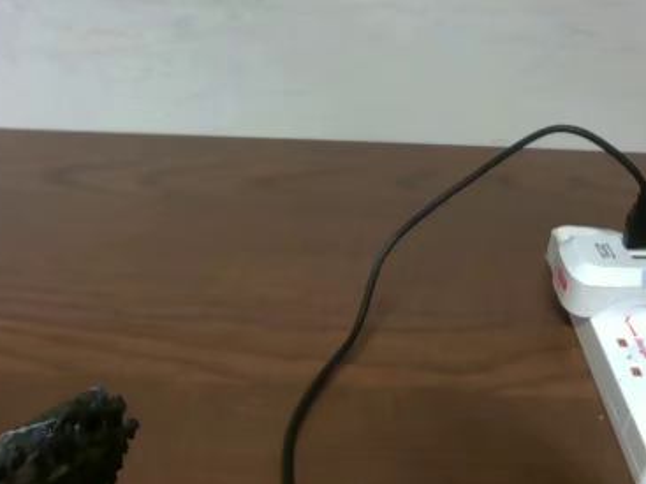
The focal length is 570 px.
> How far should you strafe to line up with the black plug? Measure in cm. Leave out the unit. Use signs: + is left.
-14.5
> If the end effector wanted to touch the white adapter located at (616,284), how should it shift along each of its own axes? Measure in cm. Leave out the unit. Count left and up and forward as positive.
-12.9, -9.5, 21.5
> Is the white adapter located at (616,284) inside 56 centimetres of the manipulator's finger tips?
Yes
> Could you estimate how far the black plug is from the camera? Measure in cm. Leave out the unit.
33.6
